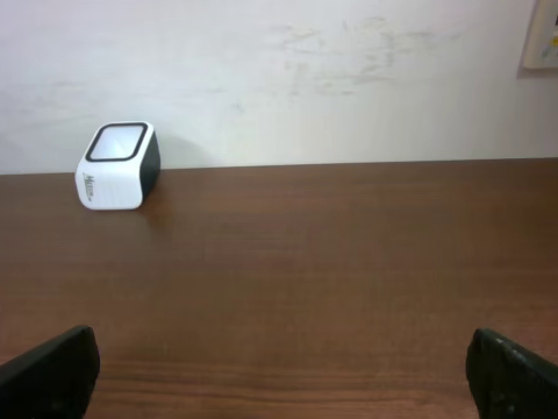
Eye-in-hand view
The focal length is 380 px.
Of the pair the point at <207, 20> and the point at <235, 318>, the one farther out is the point at <207, 20>.
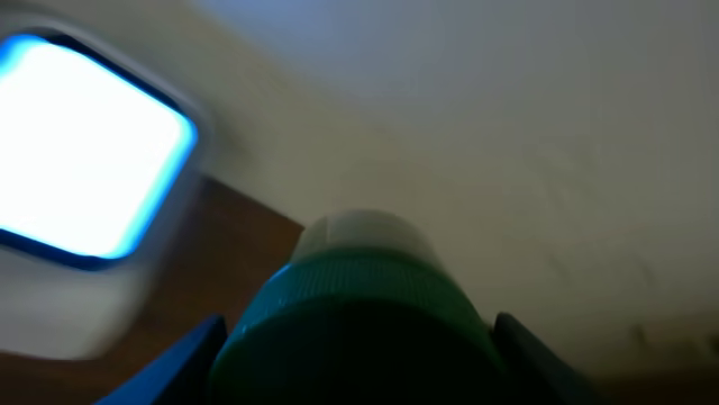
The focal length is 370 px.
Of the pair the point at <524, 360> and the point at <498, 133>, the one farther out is the point at <498, 133>.
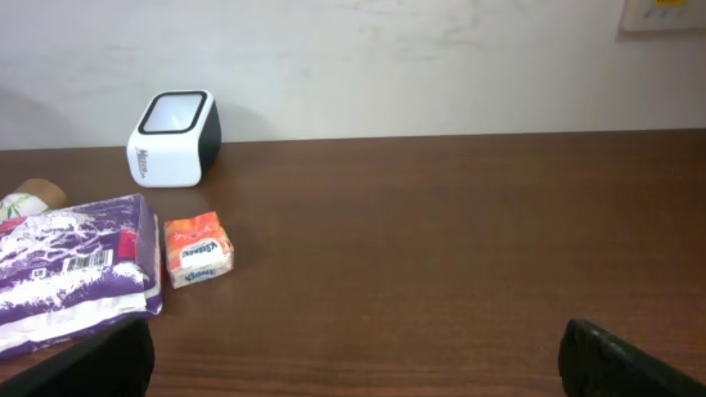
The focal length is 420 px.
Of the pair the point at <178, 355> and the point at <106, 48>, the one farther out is the point at <106, 48>.
